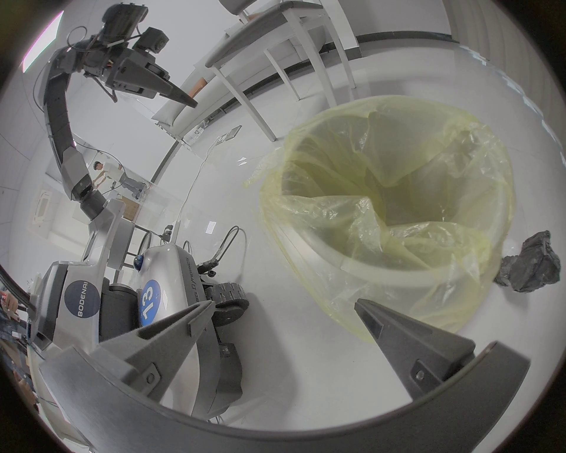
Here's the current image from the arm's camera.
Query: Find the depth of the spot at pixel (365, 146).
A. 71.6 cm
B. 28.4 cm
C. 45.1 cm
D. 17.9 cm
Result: D
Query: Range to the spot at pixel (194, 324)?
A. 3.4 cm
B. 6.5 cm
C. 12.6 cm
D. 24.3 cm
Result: B
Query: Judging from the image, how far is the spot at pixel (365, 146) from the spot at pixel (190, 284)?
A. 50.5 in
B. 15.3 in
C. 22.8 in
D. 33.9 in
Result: B
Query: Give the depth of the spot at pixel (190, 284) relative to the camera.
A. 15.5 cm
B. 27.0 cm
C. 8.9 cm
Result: B
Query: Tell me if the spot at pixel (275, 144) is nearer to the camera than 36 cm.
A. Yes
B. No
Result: B
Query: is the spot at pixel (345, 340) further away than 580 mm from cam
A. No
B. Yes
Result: A
